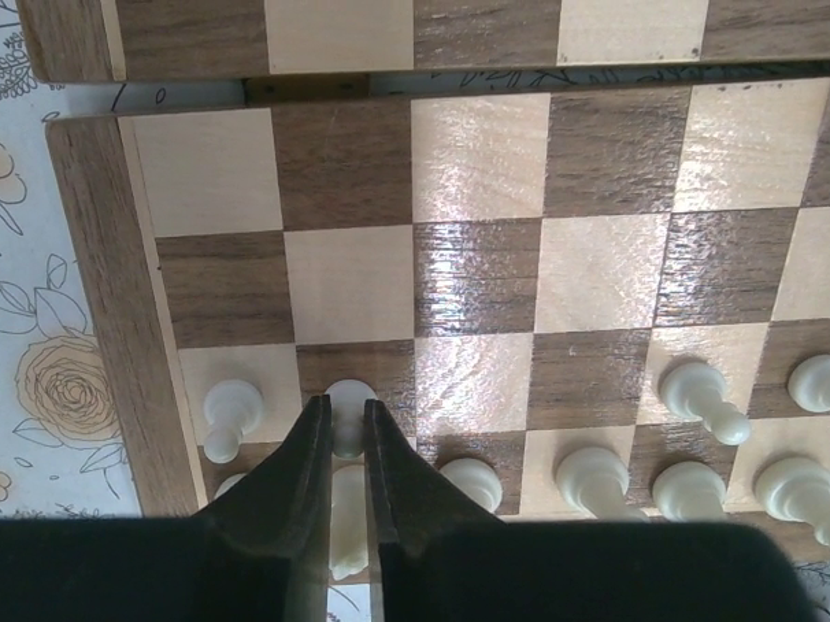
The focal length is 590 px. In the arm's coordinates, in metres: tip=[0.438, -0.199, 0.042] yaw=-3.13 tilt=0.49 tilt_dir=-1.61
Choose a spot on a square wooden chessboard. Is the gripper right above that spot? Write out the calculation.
Square wooden chessboard: at (480, 252)
Where the gripper would land: (352, 407)
Error right in the picture ≈ 0.030 m
Error up in the picture ≈ 0.039 m
Picture right, in the arm's axes = (cos(yaw), sin(yaw)) = (cos(-3.13), sin(-3.13)) = (-1.000, -0.012)
Picture up, in the arm's axes = (-sin(yaw), cos(yaw)) = (0.012, -1.000)
Move = error right × picture right + error up × picture up = 0.030 × (-1.000, -0.012) + 0.039 × (0.012, -1.000) = (-0.030, -0.039) m
New position = tip + move = (0.438, -0.199) + (-0.030, -0.039) = (0.408, -0.238) m
Distance to move = √((-0.030)² + (-0.039)²) = 0.049 m
Lined up (within 0.02 m)? 0.049 ≥ 0.02, so no
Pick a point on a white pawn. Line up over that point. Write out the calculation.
White pawn: at (823, 382)
Where the gripper would land: (352, 407)
Error right in the picture ≈ 0.122 m
Error up in the picture ≈ 0.006 m
Picture right, in the arm's axes = (cos(yaw), sin(yaw)) = (cos(-3.13), sin(-3.13)) = (-1.000, -0.012)
Picture up, in the arm's axes = (-sin(yaw), cos(yaw)) = (0.012, -1.000)
Move = error right × picture right + error up × picture up = 0.122 × (-1.000, -0.012) + 0.006 × (0.012, -1.000) = (-0.122, -0.007) m
New position = tip + move = (0.438, -0.199) + (-0.122, -0.007) = (0.316, -0.206) m
Distance to move = √((-0.122)² + (-0.007)²) = 0.122 m
Lined up before moving (within 0.02 m)? 0.122 ≥ 0.02, so no
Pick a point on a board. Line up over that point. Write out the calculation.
Board: at (97, 40)
Where the gripper would land: (352, 407)
Error right in the picture ≈ -0.054 m
Error up in the picture ≈ 0.085 m
Picture right, in the arm's axes = (cos(yaw), sin(yaw)) = (cos(-3.13), sin(-3.13)) = (-1.000, -0.012)
Picture up, in the arm's axes = (-sin(yaw), cos(yaw)) = (0.012, -1.000)
Move = error right × picture right + error up × picture up = -0.054 × (-1.000, -0.012) + 0.085 × (0.012, -1.000) = (0.055, -0.084) m
New position = tip + move = (0.438, -0.199) + (0.055, -0.084) = (0.493, -0.283) m
Distance to move = √(0.055² + (-0.084)²) = 0.100 m
Lined up before moving (within 0.02 m)? 0.100 ≥ 0.02, so no
